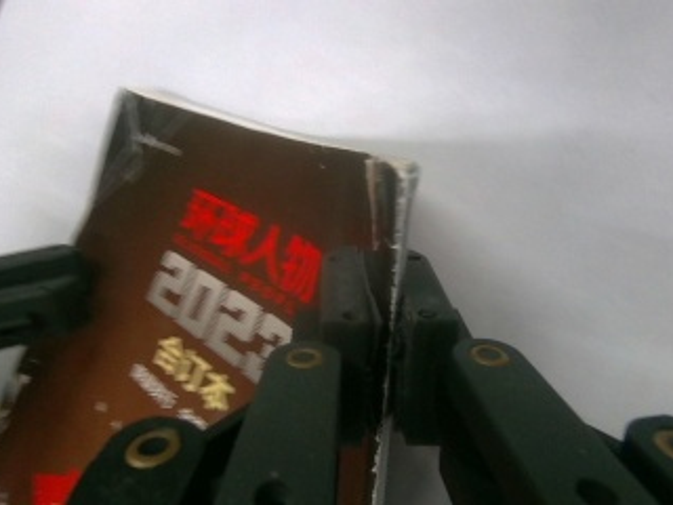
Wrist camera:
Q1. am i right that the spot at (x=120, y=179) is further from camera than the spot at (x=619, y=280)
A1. yes

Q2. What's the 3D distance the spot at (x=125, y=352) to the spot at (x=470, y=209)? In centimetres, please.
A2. 14.9 centimeters

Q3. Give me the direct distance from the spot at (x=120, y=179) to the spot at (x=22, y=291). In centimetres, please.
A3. 6.7 centimeters

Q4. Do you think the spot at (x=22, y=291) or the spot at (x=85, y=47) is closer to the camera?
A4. the spot at (x=22, y=291)

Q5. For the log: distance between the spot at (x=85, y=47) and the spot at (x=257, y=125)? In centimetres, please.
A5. 16.9 centimeters

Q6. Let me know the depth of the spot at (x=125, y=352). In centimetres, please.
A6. 18.8 centimeters

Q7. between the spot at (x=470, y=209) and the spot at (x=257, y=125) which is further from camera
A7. the spot at (x=257, y=125)

